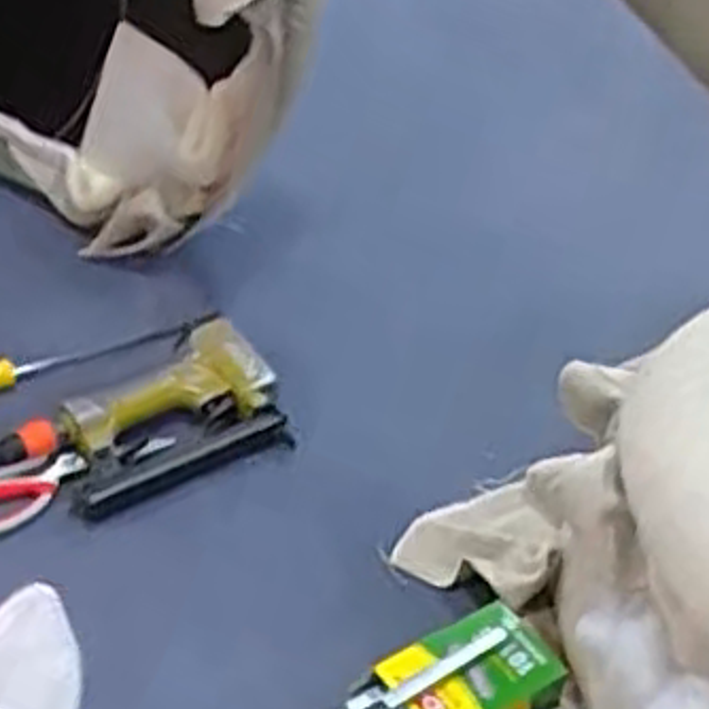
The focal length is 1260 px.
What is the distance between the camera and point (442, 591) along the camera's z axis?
2.994ft

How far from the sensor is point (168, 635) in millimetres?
888

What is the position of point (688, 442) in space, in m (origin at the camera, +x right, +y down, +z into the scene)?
(0.203, 0.054, 0.766)

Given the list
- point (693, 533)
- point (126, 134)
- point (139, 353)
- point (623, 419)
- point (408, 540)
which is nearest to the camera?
point (693, 533)

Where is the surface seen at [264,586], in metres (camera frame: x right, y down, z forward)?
(-0.067, 0.172, 0.922)

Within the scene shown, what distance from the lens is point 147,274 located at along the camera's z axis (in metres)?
1.20

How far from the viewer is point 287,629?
0.90m

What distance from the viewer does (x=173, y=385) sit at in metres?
1.03

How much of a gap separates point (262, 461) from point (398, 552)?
0.460 feet

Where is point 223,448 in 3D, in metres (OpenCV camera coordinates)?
(-0.104, 0.076, 1.003)

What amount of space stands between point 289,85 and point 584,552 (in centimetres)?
53.6

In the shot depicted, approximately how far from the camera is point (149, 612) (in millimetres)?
896

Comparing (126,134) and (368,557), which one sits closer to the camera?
(368,557)

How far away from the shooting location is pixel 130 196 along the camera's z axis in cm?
121.2

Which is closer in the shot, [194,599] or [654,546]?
[654,546]

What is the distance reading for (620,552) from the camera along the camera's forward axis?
79.5 cm

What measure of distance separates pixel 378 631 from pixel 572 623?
14.3 centimetres

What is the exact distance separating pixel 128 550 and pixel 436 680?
0.26m

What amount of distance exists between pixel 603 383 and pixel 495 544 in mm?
143

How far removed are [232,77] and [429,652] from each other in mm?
580

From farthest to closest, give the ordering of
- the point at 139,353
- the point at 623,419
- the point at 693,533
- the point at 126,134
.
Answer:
1. the point at 126,134
2. the point at 139,353
3. the point at 623,419
4. the point at 693,533

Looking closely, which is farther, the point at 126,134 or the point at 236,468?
the point at 126,134

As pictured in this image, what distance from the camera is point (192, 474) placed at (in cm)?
98.8
